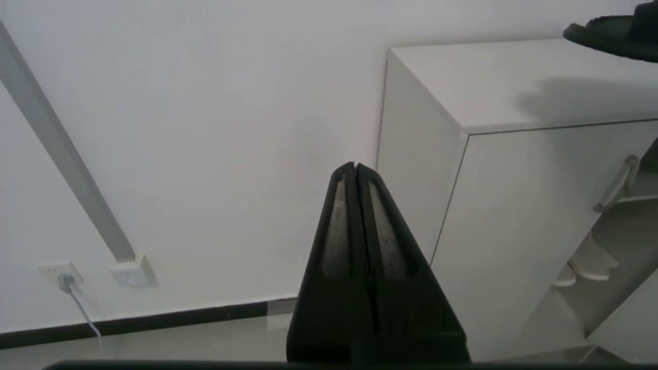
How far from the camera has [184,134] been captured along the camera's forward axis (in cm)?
59.1

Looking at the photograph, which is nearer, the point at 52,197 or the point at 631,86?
the point at 631,86

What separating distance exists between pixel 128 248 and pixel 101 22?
472 millimetres

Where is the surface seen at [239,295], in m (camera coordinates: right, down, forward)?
(-0.247, 0.291, 0.913)

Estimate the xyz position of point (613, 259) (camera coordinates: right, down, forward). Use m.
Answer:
(0.615, 0.153, 0.717)

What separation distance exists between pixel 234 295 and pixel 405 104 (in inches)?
27.32

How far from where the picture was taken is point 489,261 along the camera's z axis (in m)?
0.507

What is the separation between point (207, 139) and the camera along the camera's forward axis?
1.980ft

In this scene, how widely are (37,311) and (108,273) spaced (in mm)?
245

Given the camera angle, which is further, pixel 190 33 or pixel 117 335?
pixel 117 335

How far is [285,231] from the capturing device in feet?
2.564

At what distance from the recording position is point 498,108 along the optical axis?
37.9 centimetres

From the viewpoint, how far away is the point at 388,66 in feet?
1.844

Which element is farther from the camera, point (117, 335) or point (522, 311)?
point (117, 335)

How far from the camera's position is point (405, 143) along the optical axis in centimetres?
51.7

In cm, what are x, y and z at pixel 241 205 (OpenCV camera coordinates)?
(-18.7, 3.4, 71.2)

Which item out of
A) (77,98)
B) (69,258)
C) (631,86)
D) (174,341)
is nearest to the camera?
(631,86)

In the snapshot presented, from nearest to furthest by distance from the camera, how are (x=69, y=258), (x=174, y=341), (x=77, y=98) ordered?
(x=77, y=98) < (x=69, y=258) < (x=174, y=341)

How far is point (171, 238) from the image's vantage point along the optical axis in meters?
0.744

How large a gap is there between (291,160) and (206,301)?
510 millimetres

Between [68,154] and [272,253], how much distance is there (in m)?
0.458

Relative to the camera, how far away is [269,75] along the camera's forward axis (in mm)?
549

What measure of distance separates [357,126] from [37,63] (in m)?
0.513
